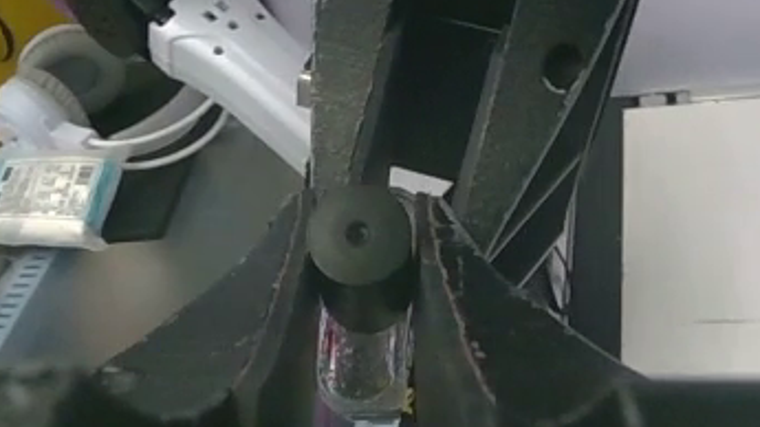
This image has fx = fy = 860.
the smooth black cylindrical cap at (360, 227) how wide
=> ~0.013m.
